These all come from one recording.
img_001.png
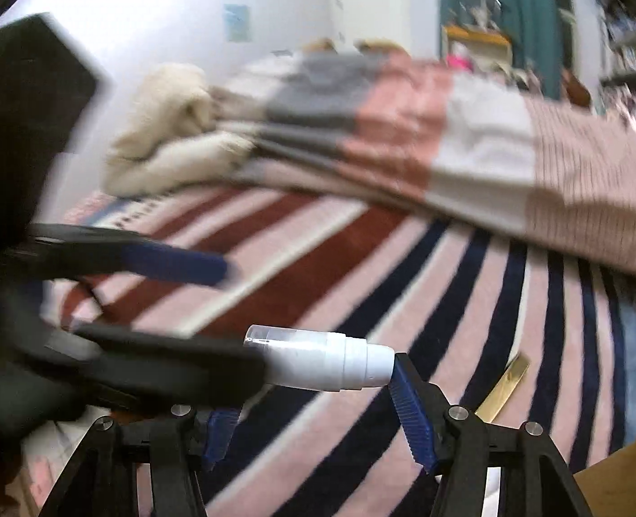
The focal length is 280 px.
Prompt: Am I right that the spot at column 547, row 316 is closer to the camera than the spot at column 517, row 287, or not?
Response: yes

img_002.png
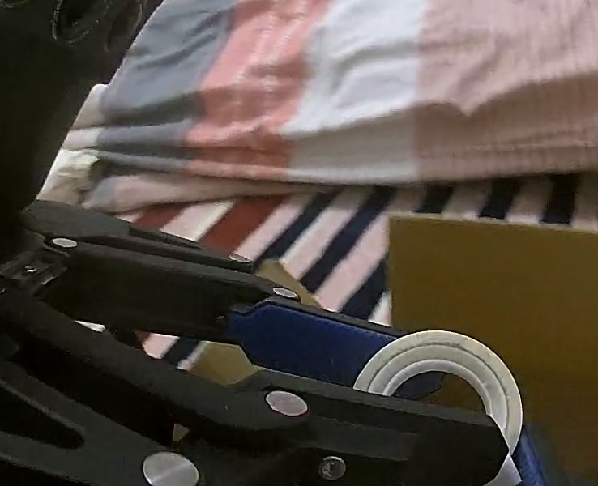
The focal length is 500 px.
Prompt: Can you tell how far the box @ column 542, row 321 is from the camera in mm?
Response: ~183 millimeters

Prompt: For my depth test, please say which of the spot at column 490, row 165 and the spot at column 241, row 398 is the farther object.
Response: the spot at column 490, row 165

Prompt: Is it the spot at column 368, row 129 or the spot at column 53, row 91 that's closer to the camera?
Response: the spot at column 53, row 91

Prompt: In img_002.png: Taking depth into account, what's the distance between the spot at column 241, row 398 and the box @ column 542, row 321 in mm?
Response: ~153 millimeters

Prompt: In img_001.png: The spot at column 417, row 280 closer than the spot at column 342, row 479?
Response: no

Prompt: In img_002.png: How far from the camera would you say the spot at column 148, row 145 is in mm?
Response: ~706 millimeters

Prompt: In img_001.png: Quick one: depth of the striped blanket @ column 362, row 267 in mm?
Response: ~335 millimeters

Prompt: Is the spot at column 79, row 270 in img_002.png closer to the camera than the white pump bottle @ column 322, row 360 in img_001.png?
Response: no

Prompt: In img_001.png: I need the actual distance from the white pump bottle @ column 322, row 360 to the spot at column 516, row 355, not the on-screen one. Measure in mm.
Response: ~222 millimeters

